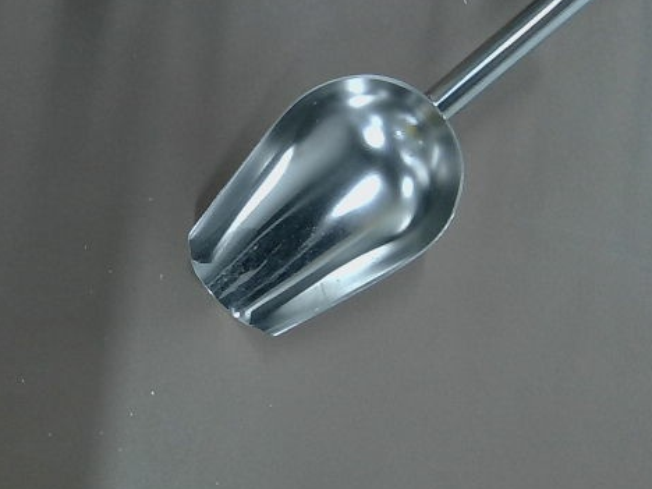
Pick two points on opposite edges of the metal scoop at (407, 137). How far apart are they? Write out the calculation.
Real span ≈ 7.7 cm
Endpoints: (347, 77), (460, 190)
Span in pixels = √((460 − 347)² + (190 − 77)²) = 160 px
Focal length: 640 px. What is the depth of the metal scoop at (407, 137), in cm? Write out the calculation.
Distance from the camera = focal length × real span ÷ span in pixels = 640 × 7.7 ÷ 160 = 30.8 cm
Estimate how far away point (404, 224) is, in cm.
32.4
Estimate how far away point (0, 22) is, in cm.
34.3
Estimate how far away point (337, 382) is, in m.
0.353
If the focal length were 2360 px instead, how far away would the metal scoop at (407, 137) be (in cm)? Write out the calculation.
Distance from the camera = focal length × real span ÷ span in pixels = 2360 × 7.7 ÷ 160 = 113.6 cm
